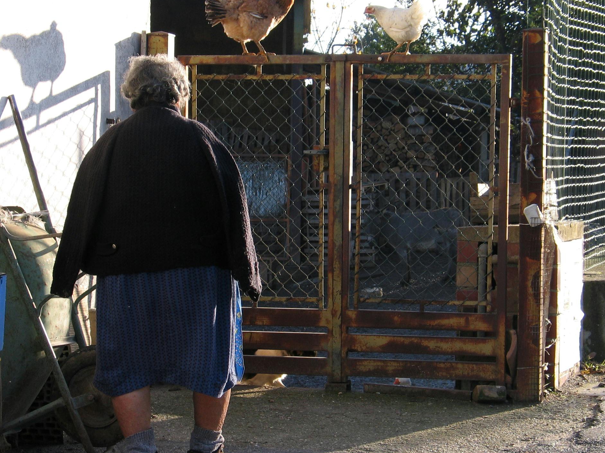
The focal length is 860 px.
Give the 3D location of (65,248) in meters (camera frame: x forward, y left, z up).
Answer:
(3.53, 0.97, -0.09)

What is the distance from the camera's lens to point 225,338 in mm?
3584

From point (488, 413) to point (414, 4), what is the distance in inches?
99.5

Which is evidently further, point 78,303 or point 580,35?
point 580,35

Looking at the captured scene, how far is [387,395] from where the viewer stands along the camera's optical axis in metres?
5.13

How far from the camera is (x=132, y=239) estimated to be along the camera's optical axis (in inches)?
136

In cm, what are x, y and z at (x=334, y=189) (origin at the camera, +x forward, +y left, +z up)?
(511, -19, 22)

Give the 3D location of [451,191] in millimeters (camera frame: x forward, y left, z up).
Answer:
(15485, -2688, 628)

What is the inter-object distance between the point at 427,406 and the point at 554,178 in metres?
1.68

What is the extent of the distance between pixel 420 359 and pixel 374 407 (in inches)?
24.4

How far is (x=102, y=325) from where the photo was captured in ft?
11.5

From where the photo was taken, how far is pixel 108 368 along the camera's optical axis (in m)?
3.49

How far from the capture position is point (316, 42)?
28713mm

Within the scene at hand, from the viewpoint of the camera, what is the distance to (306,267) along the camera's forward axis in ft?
41.3

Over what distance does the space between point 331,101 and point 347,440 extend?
200 centimetres

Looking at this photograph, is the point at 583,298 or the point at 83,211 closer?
the point at 83,211

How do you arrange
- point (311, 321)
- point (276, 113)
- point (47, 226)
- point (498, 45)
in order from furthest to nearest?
point (498, 45) > point (276, 113) > point (311, 321) > point (47, 226)

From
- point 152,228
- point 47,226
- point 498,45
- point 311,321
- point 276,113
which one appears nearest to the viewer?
point 152,228

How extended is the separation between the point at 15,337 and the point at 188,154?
1175 millimetres

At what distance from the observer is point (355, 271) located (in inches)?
203

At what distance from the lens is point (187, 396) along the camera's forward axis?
16.8 feet

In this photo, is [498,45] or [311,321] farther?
[498,45]

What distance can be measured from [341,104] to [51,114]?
1648 millimetres
